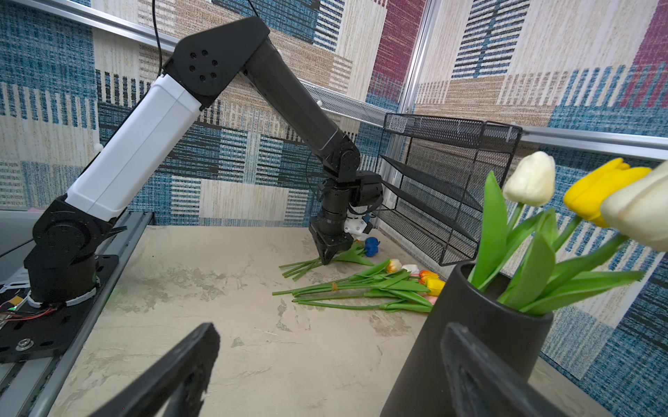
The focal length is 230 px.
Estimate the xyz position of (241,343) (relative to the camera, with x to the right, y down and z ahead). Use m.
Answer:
(-0.130, 0.188, 0.340)

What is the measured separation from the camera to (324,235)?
1.637 ft

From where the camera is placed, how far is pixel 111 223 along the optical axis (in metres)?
0.313

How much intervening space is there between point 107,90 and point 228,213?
0.380 meters

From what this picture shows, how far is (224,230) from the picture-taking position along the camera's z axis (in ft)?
2.072

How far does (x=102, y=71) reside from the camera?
0.515 m

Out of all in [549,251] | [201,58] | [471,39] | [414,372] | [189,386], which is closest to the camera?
[189,386]

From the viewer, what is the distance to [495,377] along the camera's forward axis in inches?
2.61

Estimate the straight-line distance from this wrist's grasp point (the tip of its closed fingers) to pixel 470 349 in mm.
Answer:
51

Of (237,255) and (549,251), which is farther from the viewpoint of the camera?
(237,255)

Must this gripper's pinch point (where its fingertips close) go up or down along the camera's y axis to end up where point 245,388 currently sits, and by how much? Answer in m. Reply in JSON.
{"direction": "down", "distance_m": 0.159}

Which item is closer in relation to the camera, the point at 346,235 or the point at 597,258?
the point at 597,258

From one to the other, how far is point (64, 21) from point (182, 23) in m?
0.213

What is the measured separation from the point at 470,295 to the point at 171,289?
17.71 inches

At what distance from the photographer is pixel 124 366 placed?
280 mm

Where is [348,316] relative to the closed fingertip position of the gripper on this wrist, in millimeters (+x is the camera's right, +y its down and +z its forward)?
(33, 143, 343)

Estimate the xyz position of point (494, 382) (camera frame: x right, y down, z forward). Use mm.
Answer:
(46, 47, 66)

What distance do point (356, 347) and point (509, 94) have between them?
622mm

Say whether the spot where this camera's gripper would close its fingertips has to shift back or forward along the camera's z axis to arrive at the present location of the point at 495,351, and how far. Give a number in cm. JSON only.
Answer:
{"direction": "forward", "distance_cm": 7.8}

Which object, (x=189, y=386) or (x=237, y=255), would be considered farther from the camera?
(x=237, y=255)

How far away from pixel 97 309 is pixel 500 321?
492mm

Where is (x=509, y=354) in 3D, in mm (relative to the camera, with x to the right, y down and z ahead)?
(130, 102, 171)

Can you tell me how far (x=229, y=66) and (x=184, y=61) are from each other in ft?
0.158

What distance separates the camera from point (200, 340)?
84 millimetres

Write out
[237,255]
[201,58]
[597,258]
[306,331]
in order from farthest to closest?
[237,255]
[306,331]
[201,58]
[597,258]

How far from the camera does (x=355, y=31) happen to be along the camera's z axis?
695mm

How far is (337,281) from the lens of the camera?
0.519 metres
